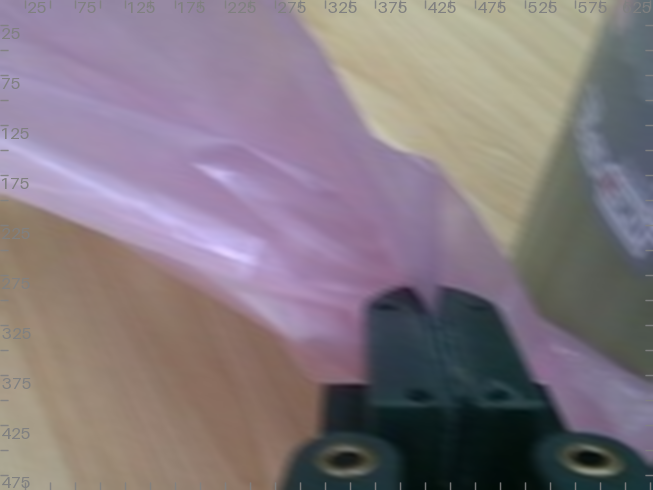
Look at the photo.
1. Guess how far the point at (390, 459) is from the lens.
About 6.7 centimetres
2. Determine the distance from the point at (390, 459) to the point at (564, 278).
About 12.5 centimetres
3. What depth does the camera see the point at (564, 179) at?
About 18.0 centimetres
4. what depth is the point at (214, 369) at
About 18.9 centimetres
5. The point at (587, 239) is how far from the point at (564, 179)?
About 2.1 centimetres
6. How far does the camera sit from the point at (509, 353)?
About 8.8 centimetres
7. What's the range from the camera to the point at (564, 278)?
About 17.9 centimetres
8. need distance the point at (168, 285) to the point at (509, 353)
About 13.8 centimetres
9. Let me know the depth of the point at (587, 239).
About 16.7 centimetres
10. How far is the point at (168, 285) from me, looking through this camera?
About 20.7 centimetres
